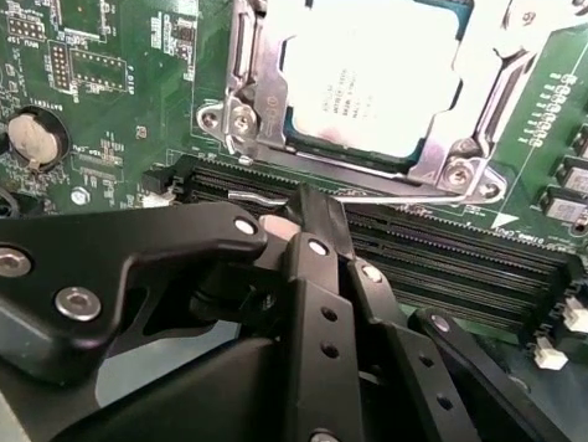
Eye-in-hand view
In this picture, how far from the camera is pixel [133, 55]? I'd say 16 cm.
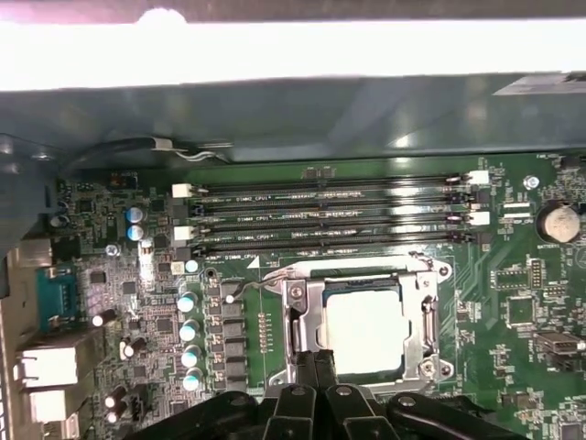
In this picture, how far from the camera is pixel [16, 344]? I'd say 16 cm.
